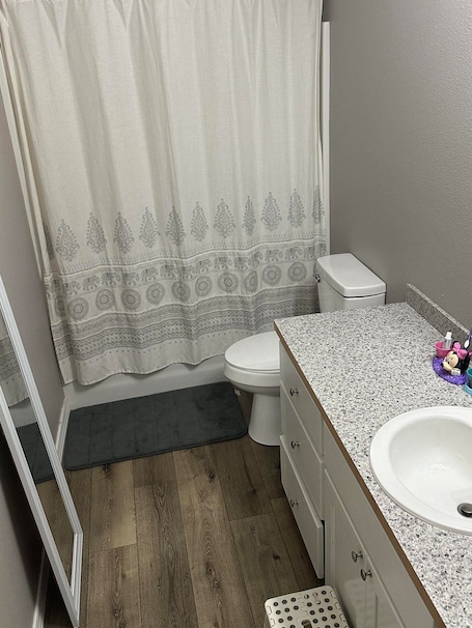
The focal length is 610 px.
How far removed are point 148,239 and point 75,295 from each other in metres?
0.43

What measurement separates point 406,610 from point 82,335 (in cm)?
209

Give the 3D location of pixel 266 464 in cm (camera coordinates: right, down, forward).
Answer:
(14, 67, 278)

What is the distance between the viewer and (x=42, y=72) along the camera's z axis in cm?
254

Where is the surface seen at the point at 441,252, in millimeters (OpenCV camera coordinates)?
(685, -206, 2008)

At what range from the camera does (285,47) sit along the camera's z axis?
2697mm

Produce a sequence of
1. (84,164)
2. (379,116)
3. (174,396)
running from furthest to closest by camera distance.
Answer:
(174,396) > (84,164) > (379,116)

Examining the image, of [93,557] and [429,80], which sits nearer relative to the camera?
[429,80]

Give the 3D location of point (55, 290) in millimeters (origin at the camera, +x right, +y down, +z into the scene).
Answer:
(-851, -113, 2914)

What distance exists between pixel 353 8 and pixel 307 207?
0.95 m

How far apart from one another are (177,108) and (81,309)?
1051mm

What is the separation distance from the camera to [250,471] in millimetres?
2756

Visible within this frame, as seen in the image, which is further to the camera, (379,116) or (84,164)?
(84,164)

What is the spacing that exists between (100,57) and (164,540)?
6.55ft

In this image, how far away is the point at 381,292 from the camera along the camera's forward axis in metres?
2.49

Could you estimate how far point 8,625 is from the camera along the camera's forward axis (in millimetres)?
1781

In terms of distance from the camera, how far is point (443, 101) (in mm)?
1847

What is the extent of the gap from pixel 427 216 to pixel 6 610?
1.76 metres

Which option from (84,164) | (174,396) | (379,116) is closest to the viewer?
(379,116)

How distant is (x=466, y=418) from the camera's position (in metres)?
1.62

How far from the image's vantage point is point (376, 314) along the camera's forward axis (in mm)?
2253

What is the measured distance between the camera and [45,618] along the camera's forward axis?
2194mm
